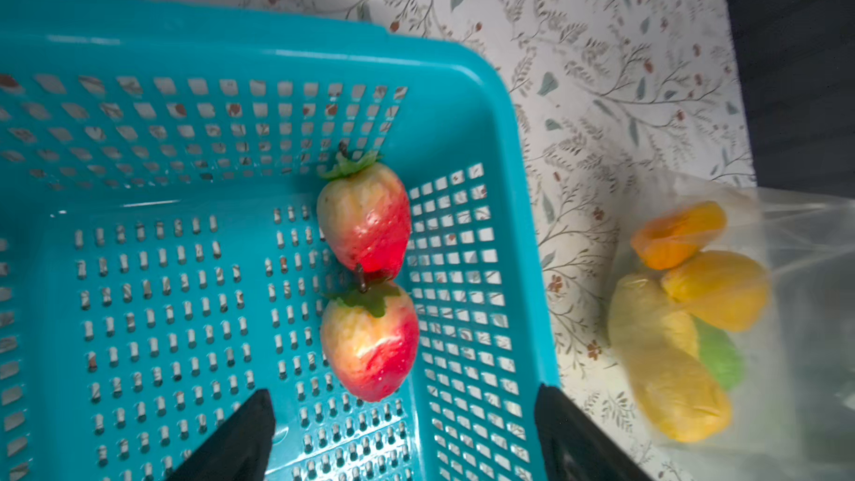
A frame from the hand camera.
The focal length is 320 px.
how far ahead along the gripper direction is the toy fruit seen at (669, 240)
6.3 inches ahead.
whats the distance to the green ball seen at (719, 353) from the gripper fingers
I estimate 11.0 inches.
Starting from the current fingertip position, how should the arm move in the gripper frame to reach the basket seen at (153, 124)?
Go 4.0 inches to the left, 2.5 inches up and 2.9 inches forward.
how much left or right till im lined up with the toy fruit seen at (669, 240)
Roughly 8.6 inches to the right.
Where's the red-yellow strawberry seen at (368, 327) relative to the claw, left or right?
For the red-yellow strawberry seen at (368, 327), it's left.
Guess how far the red-yellow strawberry seen at (368, 327) is from the lens.
Approximately 6.8 inches.
